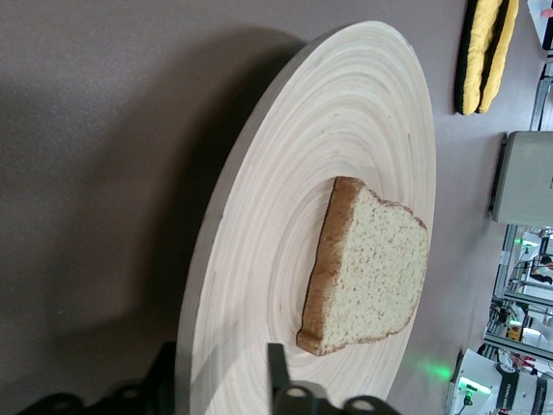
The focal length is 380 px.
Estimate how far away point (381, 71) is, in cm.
22.3
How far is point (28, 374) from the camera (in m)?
0.13
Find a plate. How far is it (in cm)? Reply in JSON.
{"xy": [322, 125], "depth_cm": 20.6}
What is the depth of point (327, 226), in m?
0.25
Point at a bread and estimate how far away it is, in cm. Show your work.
Position in the image: (368, 272)
Opposite edges: (350, 345), (386, 200)
Size in the image = sqrt((386 - 350)^2 + (345 - 200)^2) = 149 px
True size ≈ 10.7 cm
Distance from the camera = focal length * true size / size in the image = 380 * 10.7 / 149 = 27.3 cm
